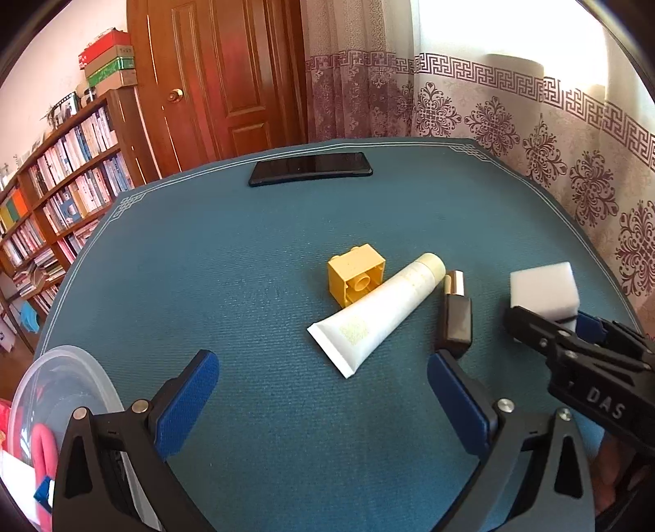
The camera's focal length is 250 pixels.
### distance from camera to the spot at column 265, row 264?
~8.1 in

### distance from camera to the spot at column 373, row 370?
~5.4 in

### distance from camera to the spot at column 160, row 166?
~38.5 in

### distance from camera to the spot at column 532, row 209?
~9.6 in

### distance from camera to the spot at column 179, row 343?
~6.2 in

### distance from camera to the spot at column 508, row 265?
~7.2 in

